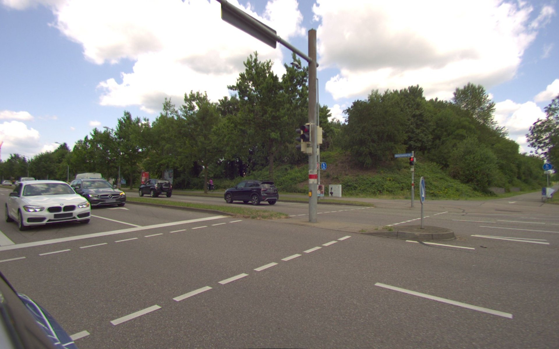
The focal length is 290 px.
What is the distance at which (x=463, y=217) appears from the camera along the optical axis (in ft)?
41.3

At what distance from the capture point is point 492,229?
8.71 meters

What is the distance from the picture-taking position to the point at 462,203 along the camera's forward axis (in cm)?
2099

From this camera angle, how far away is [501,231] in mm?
8594

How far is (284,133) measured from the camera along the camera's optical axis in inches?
925

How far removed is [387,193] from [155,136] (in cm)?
2974

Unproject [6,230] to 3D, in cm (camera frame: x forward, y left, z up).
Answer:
(841, 777, -159)

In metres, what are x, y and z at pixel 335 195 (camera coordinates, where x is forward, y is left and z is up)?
(26.61, -5.56, -2.00)

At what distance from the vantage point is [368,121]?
107 ft

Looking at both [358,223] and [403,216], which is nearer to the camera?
[358,223]

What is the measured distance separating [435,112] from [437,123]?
1658 mm

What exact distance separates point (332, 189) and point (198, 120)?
645 inches

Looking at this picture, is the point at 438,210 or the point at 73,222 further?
the point at 438,210

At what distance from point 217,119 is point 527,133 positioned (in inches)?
1222

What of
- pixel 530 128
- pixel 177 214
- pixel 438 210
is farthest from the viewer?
pixel 530 128

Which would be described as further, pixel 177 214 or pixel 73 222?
pixel 177 214

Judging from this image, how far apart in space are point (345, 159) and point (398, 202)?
1491 cm

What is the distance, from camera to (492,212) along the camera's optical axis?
53.8 ft

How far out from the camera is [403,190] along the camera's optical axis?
2856cm

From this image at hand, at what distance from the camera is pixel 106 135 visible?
43449 mm

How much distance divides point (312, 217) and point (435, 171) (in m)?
30.0

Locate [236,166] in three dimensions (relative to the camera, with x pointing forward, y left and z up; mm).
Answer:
(45030, 6033, 1062)

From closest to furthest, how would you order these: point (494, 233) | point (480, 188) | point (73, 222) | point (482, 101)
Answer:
point (494, 233) < point (73, 222) < point (480, 188) < point (482, 101)
